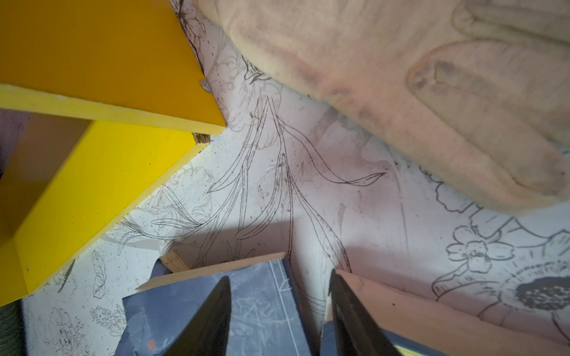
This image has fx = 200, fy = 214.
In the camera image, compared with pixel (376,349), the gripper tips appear higher.
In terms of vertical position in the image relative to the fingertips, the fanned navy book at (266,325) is further down.
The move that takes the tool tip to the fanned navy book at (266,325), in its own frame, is 1cm left, 5cm down and 1cm forward.
